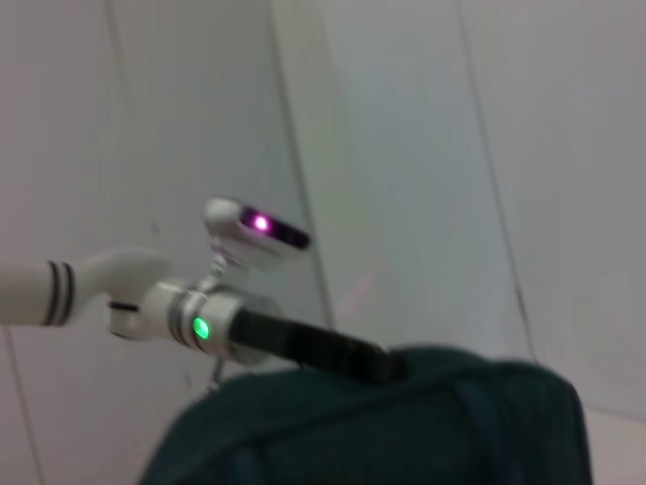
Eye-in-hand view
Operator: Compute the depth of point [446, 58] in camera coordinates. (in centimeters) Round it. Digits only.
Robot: 81
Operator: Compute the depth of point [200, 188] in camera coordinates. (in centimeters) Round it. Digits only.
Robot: 146
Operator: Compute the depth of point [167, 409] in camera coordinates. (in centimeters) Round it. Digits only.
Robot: 148
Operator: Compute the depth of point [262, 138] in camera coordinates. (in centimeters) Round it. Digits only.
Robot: 148
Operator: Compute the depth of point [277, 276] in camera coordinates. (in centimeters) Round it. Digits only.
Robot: 149
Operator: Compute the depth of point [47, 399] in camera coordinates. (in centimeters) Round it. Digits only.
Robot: 144
